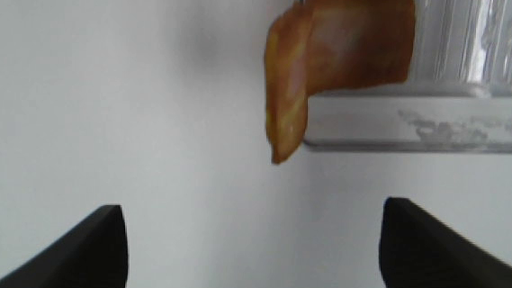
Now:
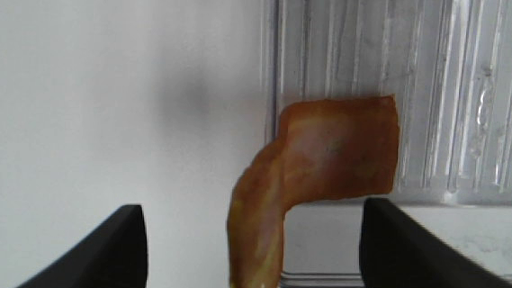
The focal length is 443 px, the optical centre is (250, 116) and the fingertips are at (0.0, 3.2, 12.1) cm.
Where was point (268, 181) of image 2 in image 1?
[297, 36]
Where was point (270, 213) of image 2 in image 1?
[298, 67]
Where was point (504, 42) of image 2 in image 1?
out of view
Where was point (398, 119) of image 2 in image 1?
[415, 10]
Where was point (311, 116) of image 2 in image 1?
[334, 6]
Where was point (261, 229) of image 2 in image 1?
[291, 75]
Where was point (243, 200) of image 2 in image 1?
[278, 34]
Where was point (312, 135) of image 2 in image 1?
[334, 25]
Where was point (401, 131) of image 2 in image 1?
[417, 23]
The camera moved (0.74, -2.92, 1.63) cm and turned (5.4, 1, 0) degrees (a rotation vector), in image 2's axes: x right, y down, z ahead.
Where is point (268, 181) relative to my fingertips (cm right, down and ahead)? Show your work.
In image 1: (297, 36)
Lens distortion: small
With the camera's turn undone = (297, 36) rotated by (-5.4, -1, 0) degrees = (289, 79)
Disparity in y = 79 - 181 = -102 px
Pixels from centre = 79 - 116 = -37 px
Depth = (focal length * move down - pixels from centre * move ahead) / disparity = (443 * (-2.92) - (-37) * 1.63) / (-102) = (-1293.56 - (-60.31)) / (-102) = -1233.25 / (-102) = 12.1 cm
Right of the camera = (x - centre x) * depth / focal length = (268 - 250) * 12.1 / 443 = 0.5 cm
Down from the camera = (y - centre y) * depth / focal length = (181 - 116) * 12.1 / 443 = 1.8 cm
From the fingertips = (right, down, depth) - fingertips = (0.5, 1.8, 12.1) - (0.0, 3.2, 12.1) = (0.5, -1.4, 0.0) cm
Between the fingers? maybe
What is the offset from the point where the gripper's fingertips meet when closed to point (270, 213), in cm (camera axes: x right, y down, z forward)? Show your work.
In image 1: (298, 67)
Lens distortion: small
With the camera's turn undone = (298, 67) rotated by (-5.4, -1, 0) degrees = (290, 109)
Disparity in y = 109 - 213 = -104 px
Pixels from centre = 109 - 116 = -7 px
Depth = (focal length * move down - pixels from centre * move ahead) / disparity = (443 * (-2.92) - (-7) * 1.63) / (-104) = (-1293.56 - (-11.41)) / (-104) = -1282.15 / (-104) = 12.3 cm
Right of the camera = (x - centre x) * depth / focal length = (270 - 250) * 12.3 / 443 = 0.6 cm
Down from the camera = (y - centre y) * depth / focal length = (213 - 116) * 12.3 / 443 = 2.7 cm
From the fingertips = (right, down, depth) - fingertips = (0.6, 2.7, 12.3) - (0.0, 3.2, 12.1) = (0.6, -0.5, 0.2) cm
Between the fingers? yes
